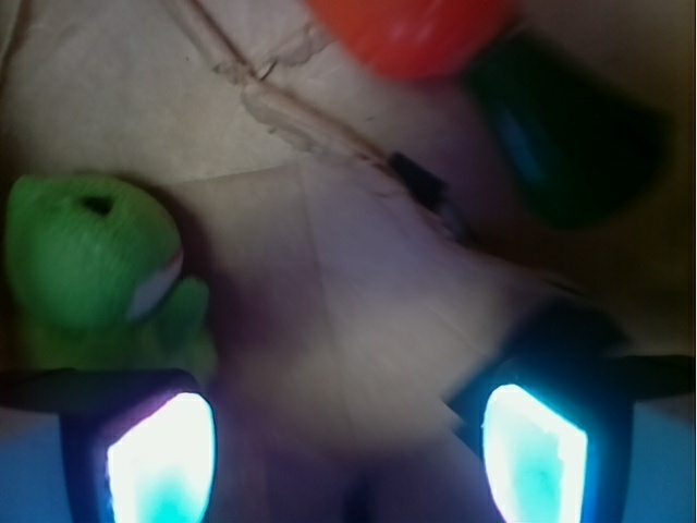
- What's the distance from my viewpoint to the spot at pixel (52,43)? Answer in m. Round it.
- about 0.09m
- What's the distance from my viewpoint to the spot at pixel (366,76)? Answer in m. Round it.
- about 0.08m
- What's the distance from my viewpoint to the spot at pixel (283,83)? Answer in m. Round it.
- about 0.09m
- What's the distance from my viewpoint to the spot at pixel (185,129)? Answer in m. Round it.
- about 0.09m
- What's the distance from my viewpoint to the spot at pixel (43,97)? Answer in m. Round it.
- about 0.10m
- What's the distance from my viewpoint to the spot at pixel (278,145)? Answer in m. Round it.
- about 0.09m
